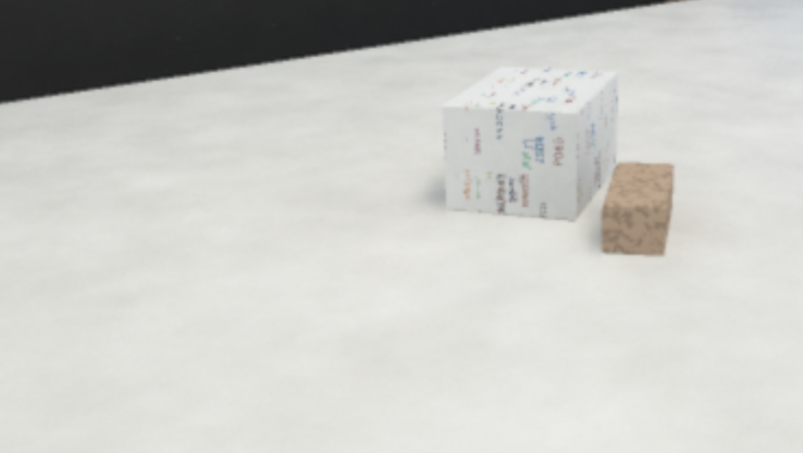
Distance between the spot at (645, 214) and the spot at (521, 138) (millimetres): 71
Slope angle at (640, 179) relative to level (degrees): 0
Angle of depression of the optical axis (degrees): 20
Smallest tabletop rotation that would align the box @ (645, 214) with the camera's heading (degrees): 17
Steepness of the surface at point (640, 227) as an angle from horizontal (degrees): 90
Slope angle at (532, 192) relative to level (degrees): 90
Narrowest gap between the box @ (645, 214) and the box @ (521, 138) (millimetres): 12
